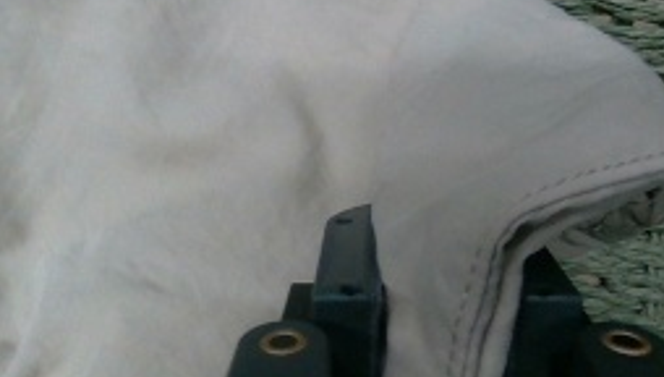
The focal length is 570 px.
Can you tell how far the spot at (521, 119) is from the camera?

About 81 mm

How much extra distance from the camera does the garment at (205, 113) have compared with the spot at (205, 373)?

About 33 mm

Please report the distance between the lens and the spot at (116, 85).

About 134 mm

How far back from the lens is the spot at (283, 48)?

About 132 mm

What's the length of the vector from the garment at (205, 113) to the spot at (116, 85)?

About 23 mm

What's the length of the vector from the spot at (205, 373) to the spot at (633, 255)?

About 120 mm

Tell me the distance from the viewpoint to the spot at (307, 56).

About 131 mm

